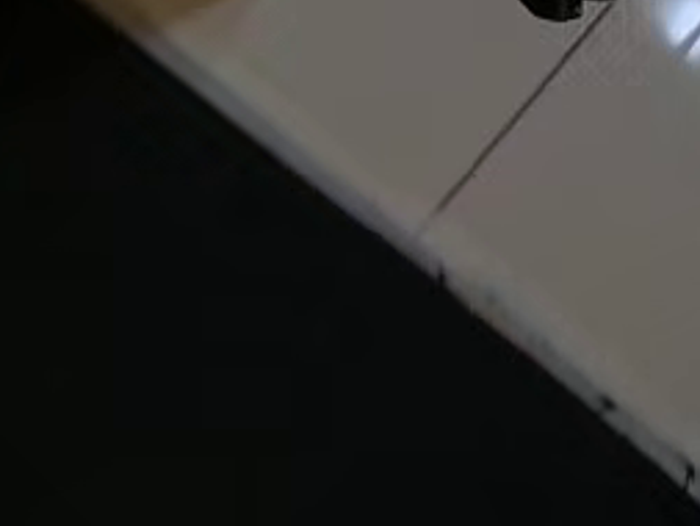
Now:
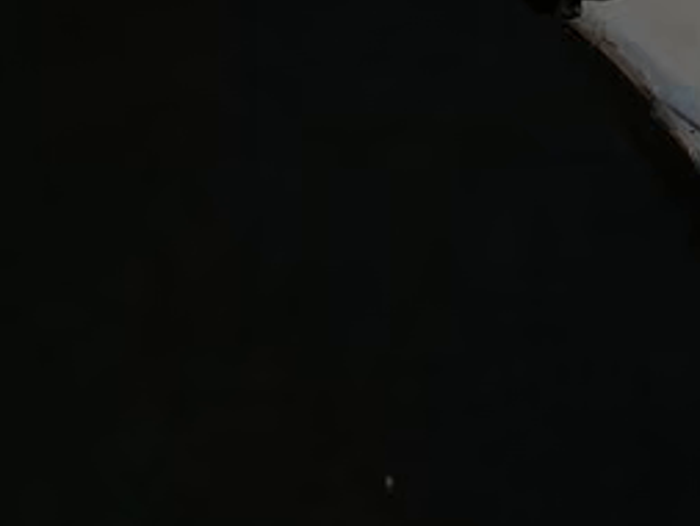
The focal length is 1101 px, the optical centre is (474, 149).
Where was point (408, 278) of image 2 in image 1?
out of view
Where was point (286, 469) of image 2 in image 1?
out of view
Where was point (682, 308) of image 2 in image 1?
out of view
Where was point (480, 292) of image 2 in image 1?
out of view
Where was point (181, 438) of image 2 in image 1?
out of view
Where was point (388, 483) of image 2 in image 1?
out of view
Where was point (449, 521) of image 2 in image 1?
out of view
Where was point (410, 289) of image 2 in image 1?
out of view
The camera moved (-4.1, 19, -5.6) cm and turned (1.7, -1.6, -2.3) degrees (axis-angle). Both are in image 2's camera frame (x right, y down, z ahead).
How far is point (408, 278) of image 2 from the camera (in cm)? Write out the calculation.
Match in image 1: out of view, so can't triangulate
Depth by eye ≈ 62.2 cm
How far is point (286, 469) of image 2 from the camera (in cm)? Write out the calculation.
Match in image 1: out of view, so can't triangulate
Depth by eye ≈ 60.5 cm
